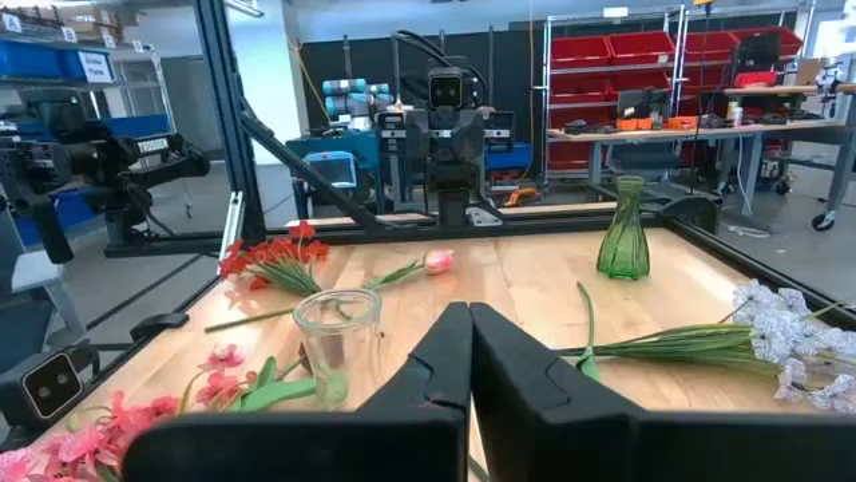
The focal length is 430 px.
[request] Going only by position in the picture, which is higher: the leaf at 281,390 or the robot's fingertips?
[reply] The robot's fingertips.
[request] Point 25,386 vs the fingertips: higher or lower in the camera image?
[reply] Lower.
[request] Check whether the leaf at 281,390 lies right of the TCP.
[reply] No.
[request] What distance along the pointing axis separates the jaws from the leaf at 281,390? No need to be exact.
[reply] 8 inches.
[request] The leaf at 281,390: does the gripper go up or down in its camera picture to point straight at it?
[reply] Down.
